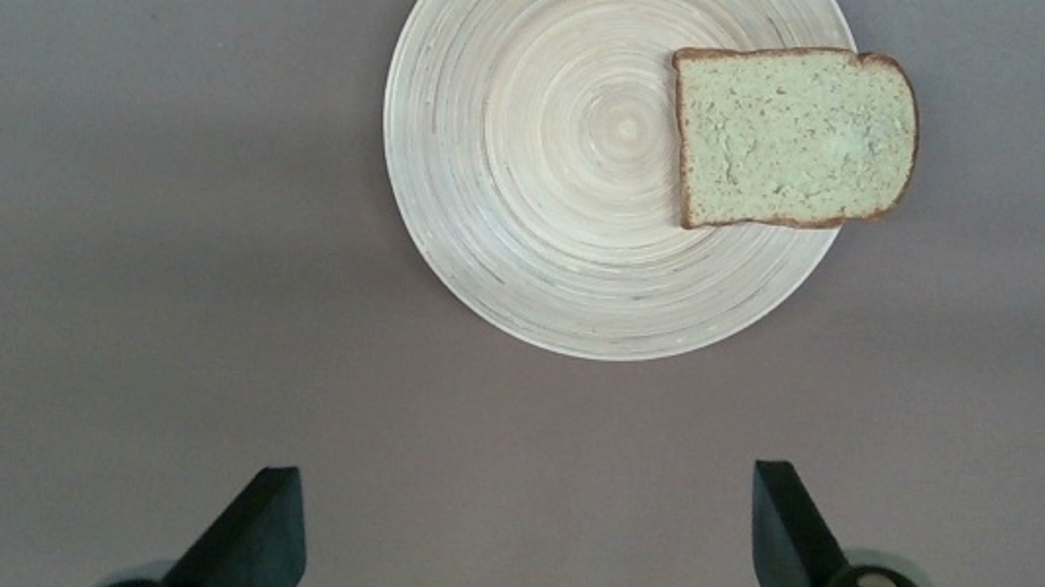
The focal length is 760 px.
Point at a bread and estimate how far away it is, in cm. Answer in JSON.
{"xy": [798, 138], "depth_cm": 46.3}
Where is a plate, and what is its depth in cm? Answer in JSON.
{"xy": [531, 128], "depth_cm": 50.5}
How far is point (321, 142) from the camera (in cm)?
52.2
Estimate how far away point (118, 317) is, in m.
0.546
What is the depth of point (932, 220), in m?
0.527
